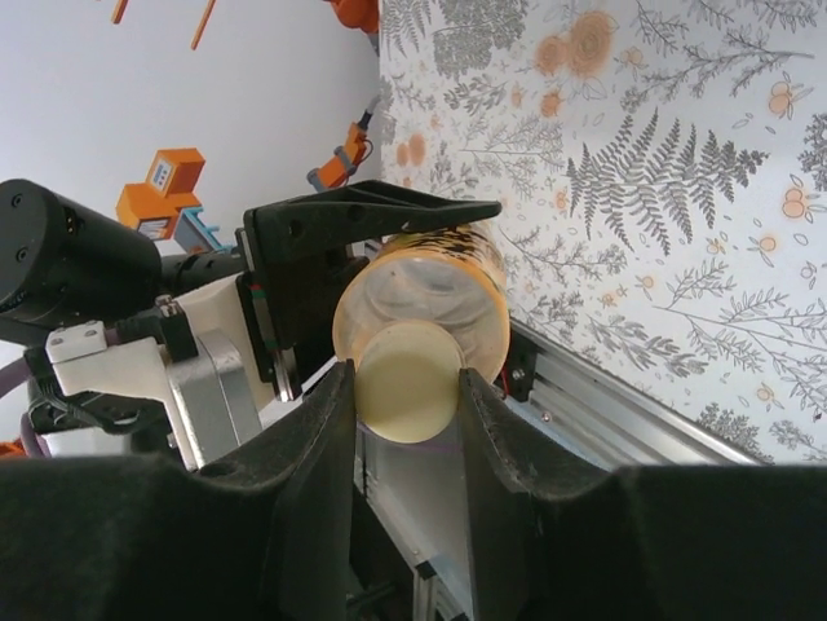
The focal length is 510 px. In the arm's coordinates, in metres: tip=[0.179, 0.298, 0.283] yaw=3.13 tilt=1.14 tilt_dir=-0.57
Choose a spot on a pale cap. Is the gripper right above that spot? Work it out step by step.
Pale cap: at (407, 383)
Where the gripper would land: (410, 373)
Offset right in the image: about 0.006 m
Offset up in the image: about 0.001 m
Image right, in the arm's axes = (cos(yaw), sin(yaw)) = (cos(3.13), sin(3.13)) = (-1.000, 0.012)
Image up, in the arm's axes = (-sin(yaw), cos(yaw)) = (-0.012, -1.000)
Move = offset right * image right + offset up * image up = 0.006 * (-1.000, 0.012) + 0.001 * (-0.012, -1.000) = (-0.006, -0.001) m
Target = tip + move = (0.179, 0.298) + (-0.006, -0.001) = (0.173, 0.297) m
Length of the move = sqrt((-0.006)^2 + (-0.001)^2) = 0.006 m
Lined up (within 0.02 m)? 0.006 < 0.02, so yes
